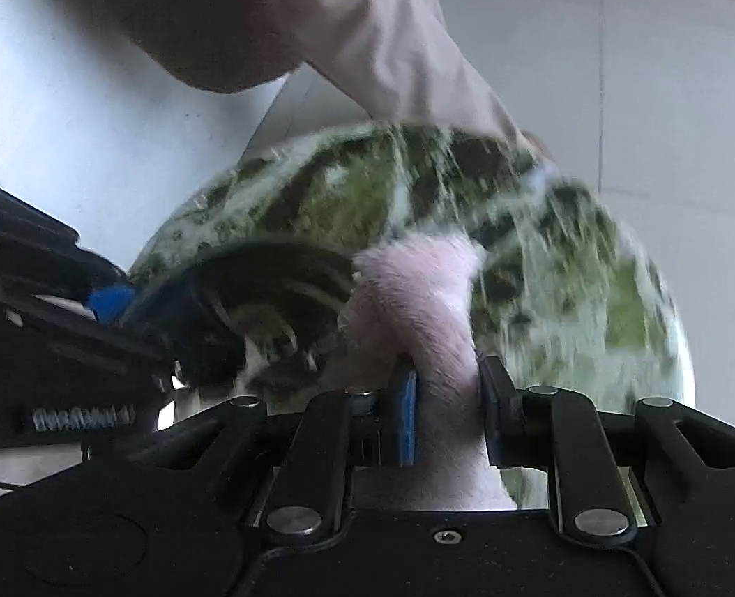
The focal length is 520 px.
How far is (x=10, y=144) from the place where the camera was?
474 mm

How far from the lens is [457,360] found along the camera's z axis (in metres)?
0.127

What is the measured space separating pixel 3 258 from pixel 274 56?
446 mm

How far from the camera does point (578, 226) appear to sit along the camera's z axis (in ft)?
0.755

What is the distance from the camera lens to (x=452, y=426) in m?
0.122

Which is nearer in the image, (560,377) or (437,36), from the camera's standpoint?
(560,377)

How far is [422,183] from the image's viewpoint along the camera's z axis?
10.19 inches

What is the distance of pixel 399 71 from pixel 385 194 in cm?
37.1

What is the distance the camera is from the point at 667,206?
741 mm

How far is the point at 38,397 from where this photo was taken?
3.69 inches

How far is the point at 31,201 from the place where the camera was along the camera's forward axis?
52.3 centimetres

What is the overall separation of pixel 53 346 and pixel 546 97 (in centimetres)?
96.3

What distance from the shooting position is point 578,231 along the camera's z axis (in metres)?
0.229

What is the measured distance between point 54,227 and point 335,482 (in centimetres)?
16.2

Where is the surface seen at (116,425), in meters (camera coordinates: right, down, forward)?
(-0.065, 0.033, 0.121)

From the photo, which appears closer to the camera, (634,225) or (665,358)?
(665,358)

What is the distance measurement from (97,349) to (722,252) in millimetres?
844

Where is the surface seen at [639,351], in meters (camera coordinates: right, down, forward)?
(0.113, 0.024, 0.199)

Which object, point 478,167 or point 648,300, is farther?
point 478,167

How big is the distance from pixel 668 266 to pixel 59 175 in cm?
86.1

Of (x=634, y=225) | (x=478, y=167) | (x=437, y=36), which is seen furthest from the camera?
(x=634, y=225)

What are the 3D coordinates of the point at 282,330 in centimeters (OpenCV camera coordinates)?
(-3.1, 1.2, 19.0)

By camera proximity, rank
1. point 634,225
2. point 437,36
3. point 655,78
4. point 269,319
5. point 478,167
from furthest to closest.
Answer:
point 655,78
point 634,225
point 437,36
point 478,167
point 269,319
